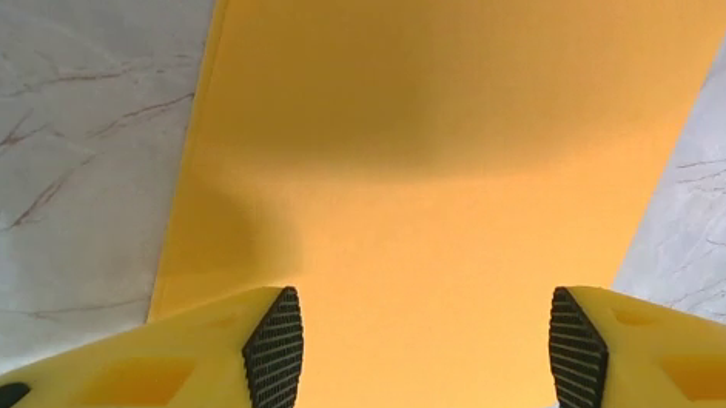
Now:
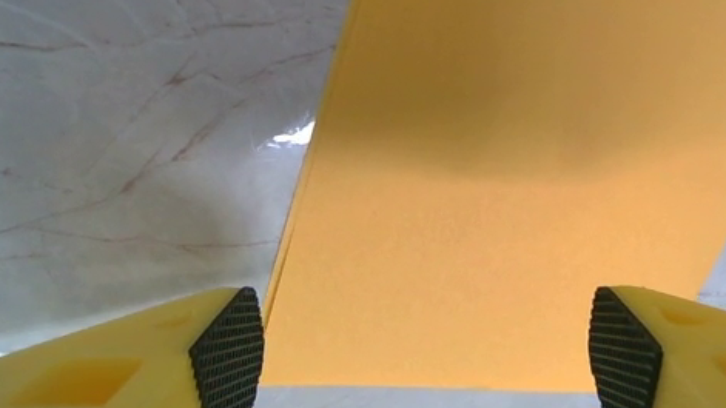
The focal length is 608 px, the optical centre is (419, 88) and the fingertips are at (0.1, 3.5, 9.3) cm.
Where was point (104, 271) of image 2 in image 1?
out of view
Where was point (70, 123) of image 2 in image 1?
out of view
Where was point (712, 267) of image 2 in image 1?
[614, 282]
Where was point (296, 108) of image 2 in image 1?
[155, 160]
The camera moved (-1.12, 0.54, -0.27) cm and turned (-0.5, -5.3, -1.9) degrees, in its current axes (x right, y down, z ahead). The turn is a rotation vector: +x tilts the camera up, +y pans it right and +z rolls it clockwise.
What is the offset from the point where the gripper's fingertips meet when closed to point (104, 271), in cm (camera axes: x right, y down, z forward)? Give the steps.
Match in image 1: out of view, so can't triangulate
Estimated depth: about 9.3 cm
Right of the camera = (x - centre x) * depth / focal length = (104 - 419) * 9.3 / 608 = -4.8 cm
Down from the camera = (y - centre y) * depth / focal length = (271 - 88) * 9.3 / 608 = 2.8 cm
Offset = (right, down, depth) - fingertips = (-4.8, 2.8, 9.3) - (0.1, 3.5, 9.3) = (-4.9, -0.7, 0.0) cm
Between the fingers? maybe
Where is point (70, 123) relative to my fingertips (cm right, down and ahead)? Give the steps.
Match in image 1: out of view, so can't triangulate
Estimated depth: about 8.1 cm
Right of the camera = (x - centre x) * depth / focal length = (70 - 419) * 8.1 / 608 = -4.6 cm
Down from the camera = (y - centre y) * depth / focal length = (123 - 88) * 8.1 / 608 = 0.5 cm
Offset = (right, down, depth) - fingertips = (-4.6, 0.5, 8.1) - (0.1, 3.5, 9.3) = (-4.7, -3.0, -1.2) cm
Between the fingers? no
